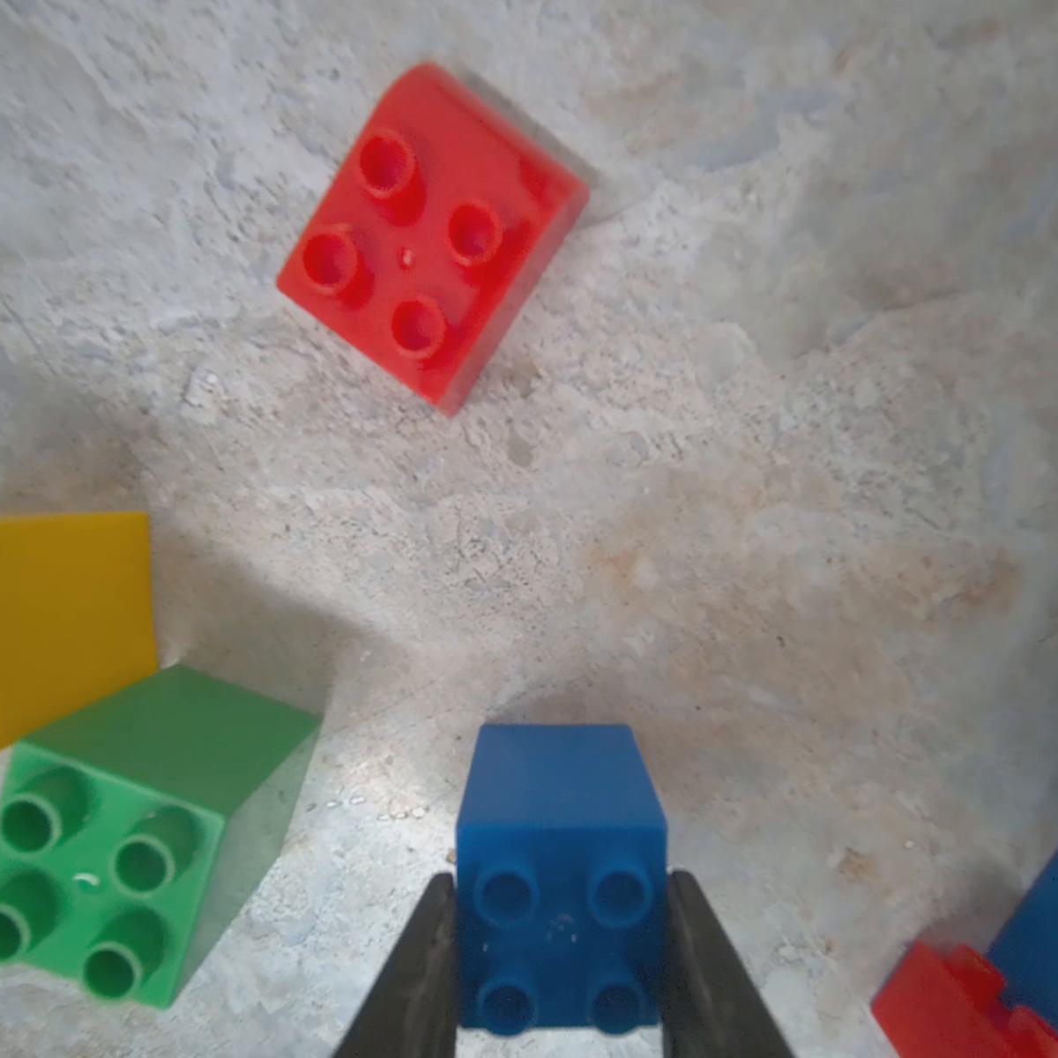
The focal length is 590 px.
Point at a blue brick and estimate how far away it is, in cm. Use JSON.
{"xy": [559, 824], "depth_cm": 8.5}
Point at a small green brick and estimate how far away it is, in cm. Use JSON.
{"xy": [147, 802], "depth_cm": 8.9}
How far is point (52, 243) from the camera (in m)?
0.111
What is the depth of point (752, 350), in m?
0.117
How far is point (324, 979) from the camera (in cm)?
13.0
